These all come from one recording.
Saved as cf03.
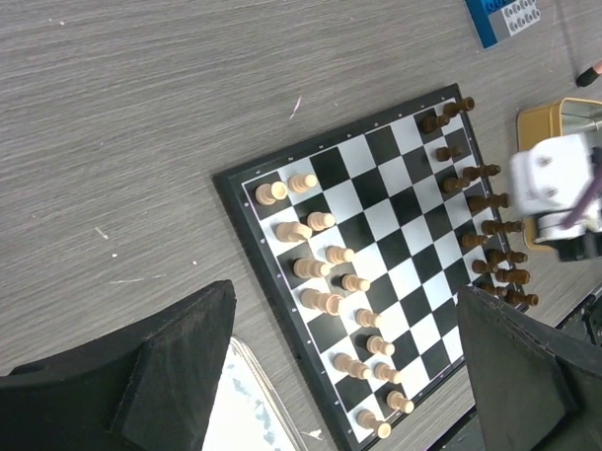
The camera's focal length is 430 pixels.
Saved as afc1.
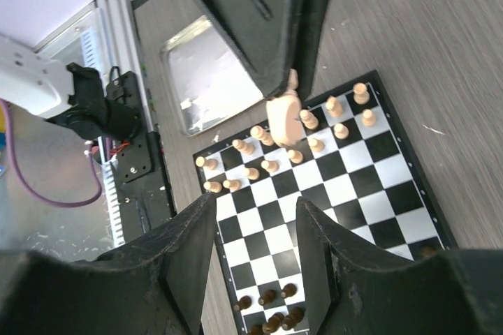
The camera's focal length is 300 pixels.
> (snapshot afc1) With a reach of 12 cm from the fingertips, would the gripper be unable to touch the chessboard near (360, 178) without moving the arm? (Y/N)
Y
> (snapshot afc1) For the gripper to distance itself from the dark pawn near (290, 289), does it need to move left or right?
left
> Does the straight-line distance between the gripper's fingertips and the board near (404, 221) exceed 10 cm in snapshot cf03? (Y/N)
Y
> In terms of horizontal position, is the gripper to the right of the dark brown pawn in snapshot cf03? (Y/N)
N
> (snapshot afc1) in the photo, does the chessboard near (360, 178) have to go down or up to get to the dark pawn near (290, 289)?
down
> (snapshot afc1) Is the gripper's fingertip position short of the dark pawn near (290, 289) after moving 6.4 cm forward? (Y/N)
N
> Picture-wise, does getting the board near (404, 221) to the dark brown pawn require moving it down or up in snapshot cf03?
up
